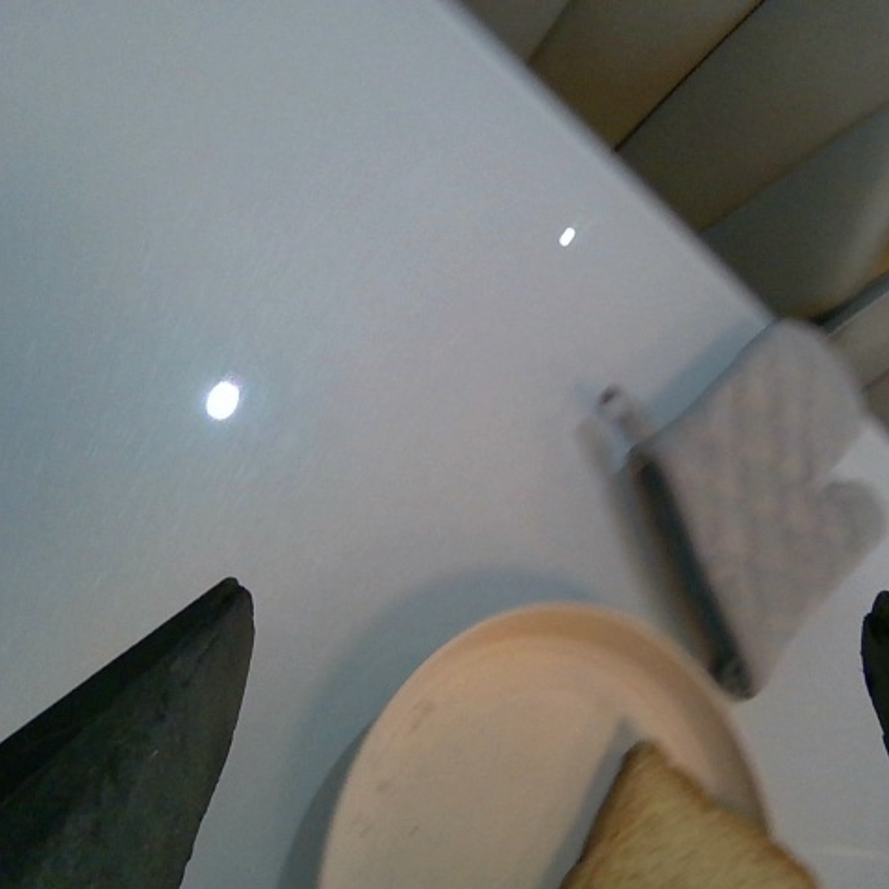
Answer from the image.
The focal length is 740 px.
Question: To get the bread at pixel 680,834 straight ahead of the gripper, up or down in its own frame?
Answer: down

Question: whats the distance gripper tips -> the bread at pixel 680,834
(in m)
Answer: 0.269

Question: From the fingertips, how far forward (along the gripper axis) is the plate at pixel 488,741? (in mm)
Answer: 131

